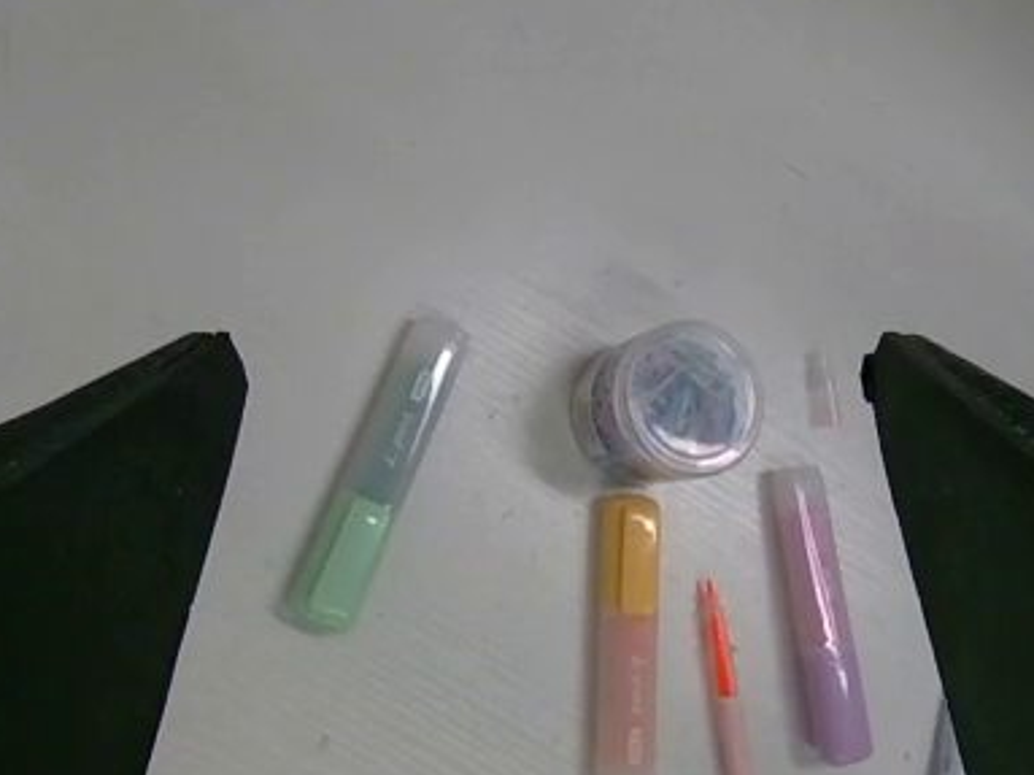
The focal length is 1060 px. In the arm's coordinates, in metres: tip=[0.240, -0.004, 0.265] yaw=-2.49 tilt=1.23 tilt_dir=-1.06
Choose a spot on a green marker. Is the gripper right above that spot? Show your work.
Green marker: at (338, 563)
Going straight down, the gripper lands at: (317, 496)
Gap right in the image: about 0.007 m
Gap up in the image: about -0.023 m
Image right, in the arm's axes = (cos(yaw), sin(yaw)) = (cos(-2.49), sin(-2.49)) = (-0.795, -0.606)
Image up, in the arm's axes = (-sin(yaw), cos(yaw)) = (0.606, -0.795)
Move = gap right * image right + gap up * image up = 0.007 * (-0.795, -0.606) + (-0.023) * (0.606, -0.795) = (-0.020, 0.014) m
Goal = tip + move = (0.240, -0.004) + (-0.020, 0.014) = (0.220, 0.010) m
Length of the move = sqrt((-0.020)^2 + 0.014^2) = 0.024 m
Lined up (within 0.02 m)? 0.024 >= 0.02, so no
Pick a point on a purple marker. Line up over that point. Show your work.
Purple marker: at (838, 716)
Going straight down, the gripper lands at: (317, 496)
Gap right in the image: about 0.208 m
Gap up in the image: about -0.082 m
Image right, in the arm's axes = (cos(yaw), sin(yaw)) = (cos(-2.49), sin(-2.49)) = (-0.795, -0.606)
Image up, in the arm's axes = (-sin(yaw), cos(yaw)) = (0.606, -0.795)
Move = gap right * image right + gap up * image up = 0.208 * (-0.795, -0.606) + (-0.082) * (0.606, -0.795) = (-0.215, -0.061) m
Goal = tip + move = (0.240, -0.004) + (-0.215, -0.061) = (0.025, -0.065) m
Length of the move = sqrt((-0.215)^2 + (-0.061)^2) = 0.223 m
Lined up to begin with (within 0.02 m)? 0.223 >= 0.02, so no
